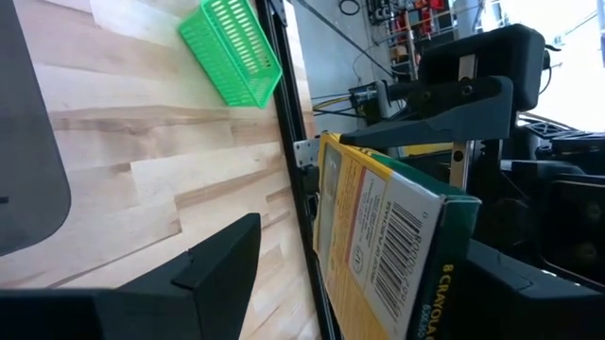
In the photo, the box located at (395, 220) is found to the right of the gripper.
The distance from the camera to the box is 0.085 metres.
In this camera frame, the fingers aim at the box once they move up.
